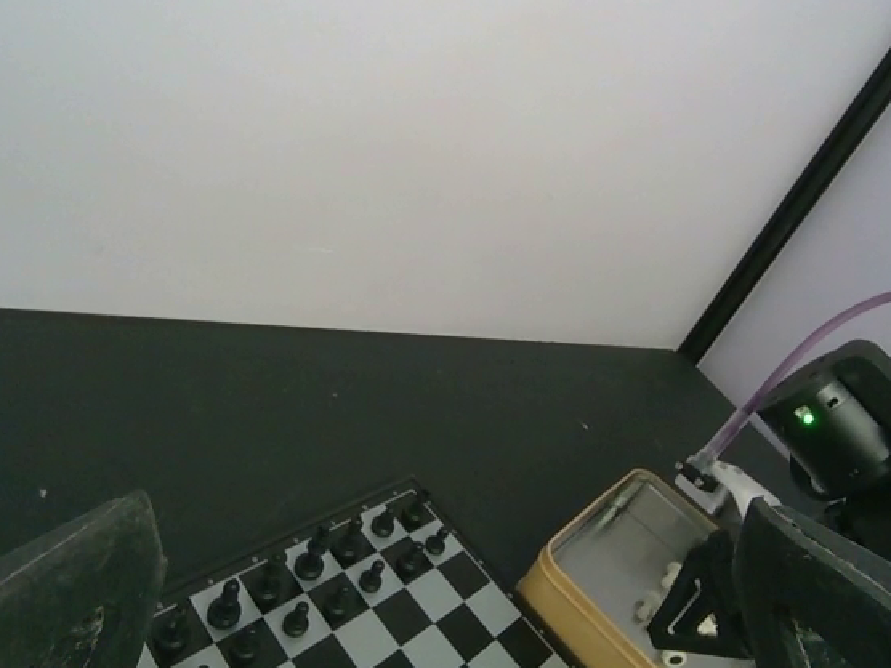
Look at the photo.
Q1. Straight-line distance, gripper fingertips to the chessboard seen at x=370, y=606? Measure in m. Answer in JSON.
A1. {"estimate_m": 0.359}

